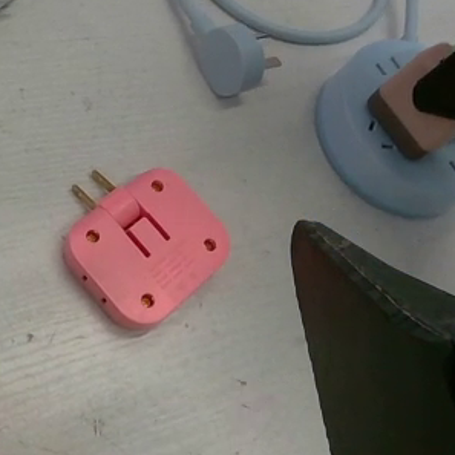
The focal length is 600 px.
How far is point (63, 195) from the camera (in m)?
0.282
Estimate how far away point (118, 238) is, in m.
0.262
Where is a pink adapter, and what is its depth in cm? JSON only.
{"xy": [149, 244], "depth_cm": 26.5}
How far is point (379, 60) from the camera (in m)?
0.333
